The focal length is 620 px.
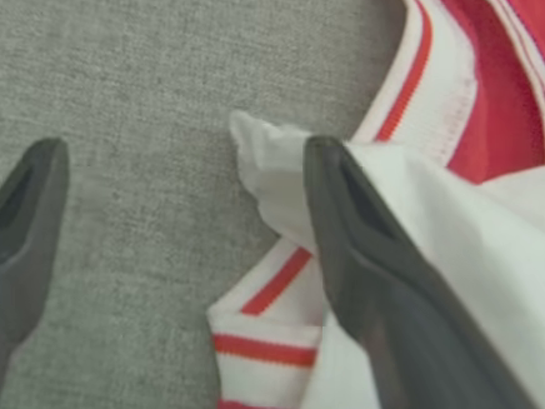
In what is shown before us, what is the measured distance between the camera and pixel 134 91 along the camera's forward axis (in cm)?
14.2

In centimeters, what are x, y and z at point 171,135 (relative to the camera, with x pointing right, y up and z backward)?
(-2.4, 1.6, -14.2)

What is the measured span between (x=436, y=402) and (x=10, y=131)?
10.0 cm

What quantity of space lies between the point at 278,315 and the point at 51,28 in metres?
0.09

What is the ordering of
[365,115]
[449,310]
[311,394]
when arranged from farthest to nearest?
[365,115], [311,394], [449,310]

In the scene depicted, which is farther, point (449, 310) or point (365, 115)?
point (365, 115)

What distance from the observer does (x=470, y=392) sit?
2.73 inches

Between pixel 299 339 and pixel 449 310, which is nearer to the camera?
pixel 449 310

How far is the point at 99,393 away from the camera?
11.9cm

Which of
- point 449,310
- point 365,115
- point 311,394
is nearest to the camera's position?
point 449,310

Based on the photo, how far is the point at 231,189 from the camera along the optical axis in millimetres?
143

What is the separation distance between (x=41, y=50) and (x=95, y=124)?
0.02 meters

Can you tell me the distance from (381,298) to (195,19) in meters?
0.10

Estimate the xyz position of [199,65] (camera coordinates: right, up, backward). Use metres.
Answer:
(-0.018, 0.035, -0.151)

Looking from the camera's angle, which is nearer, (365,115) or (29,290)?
(29,290)

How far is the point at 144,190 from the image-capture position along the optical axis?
0.442ft

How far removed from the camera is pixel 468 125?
16.2cm

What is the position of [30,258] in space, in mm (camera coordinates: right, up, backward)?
(-32, -7, -79)

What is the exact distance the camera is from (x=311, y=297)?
0.14m

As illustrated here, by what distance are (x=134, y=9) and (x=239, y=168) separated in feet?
0.17

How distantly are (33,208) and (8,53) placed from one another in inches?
2.68

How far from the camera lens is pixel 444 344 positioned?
74 millimetres

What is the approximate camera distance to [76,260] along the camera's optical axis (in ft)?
0.41
